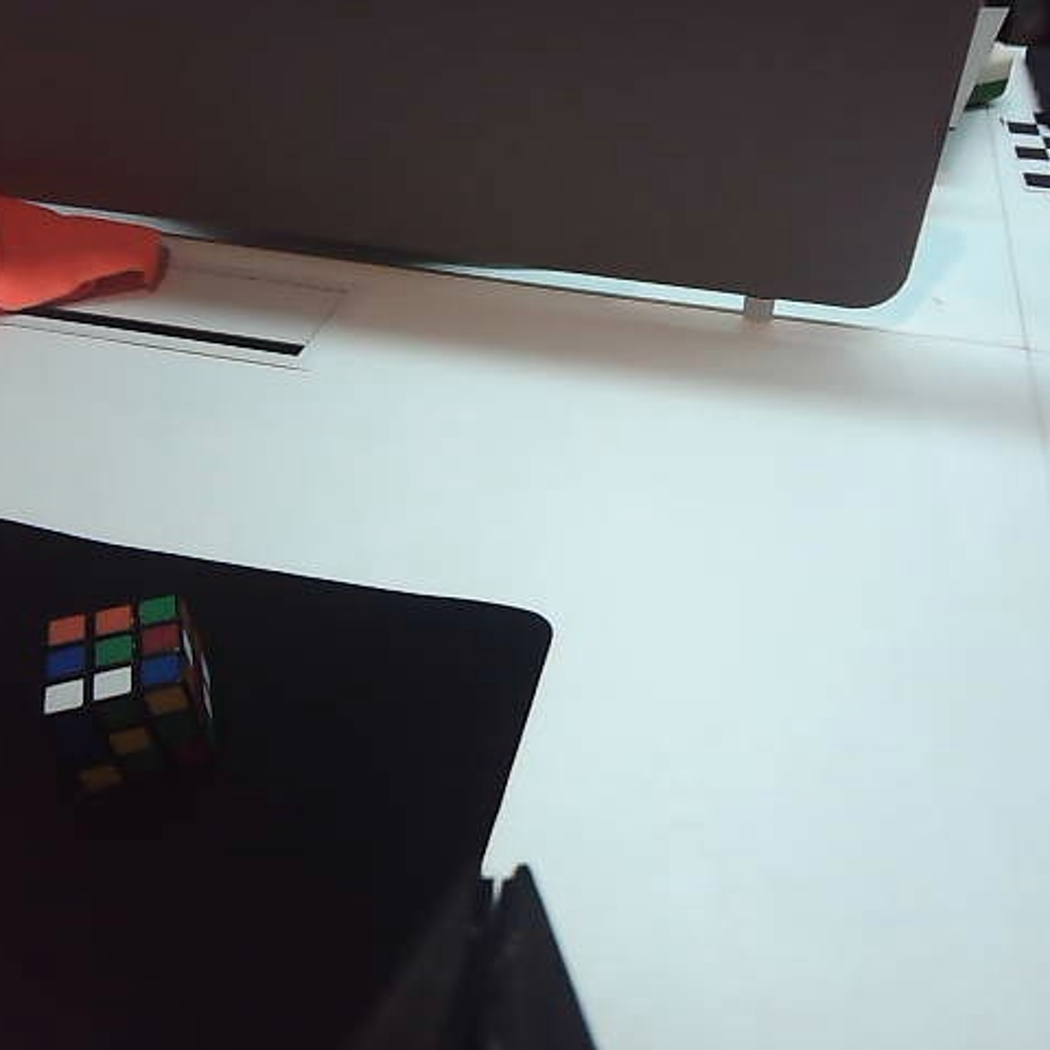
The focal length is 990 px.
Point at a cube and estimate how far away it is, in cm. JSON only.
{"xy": [127, 694], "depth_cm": 42.1}
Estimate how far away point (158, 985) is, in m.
0.388
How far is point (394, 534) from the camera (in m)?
0.583
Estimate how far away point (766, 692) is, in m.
0.505
